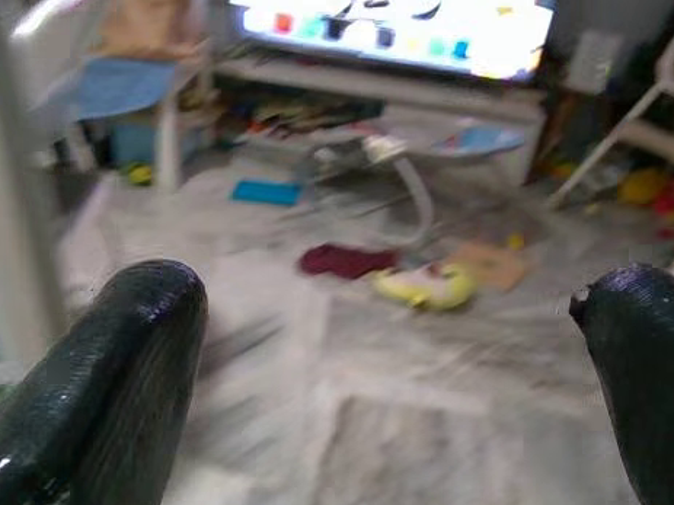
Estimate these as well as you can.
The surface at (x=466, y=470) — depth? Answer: Roughly 1.032 metres from the viewpoint.
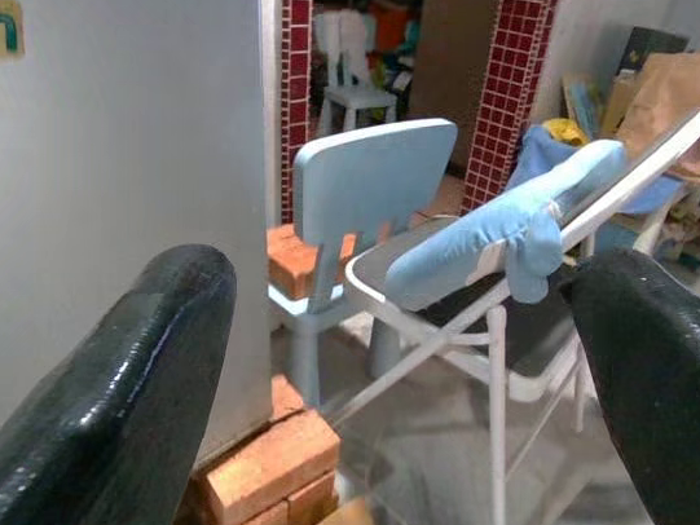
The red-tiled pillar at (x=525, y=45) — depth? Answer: Roughly 1.462 metres from the viewpoint.
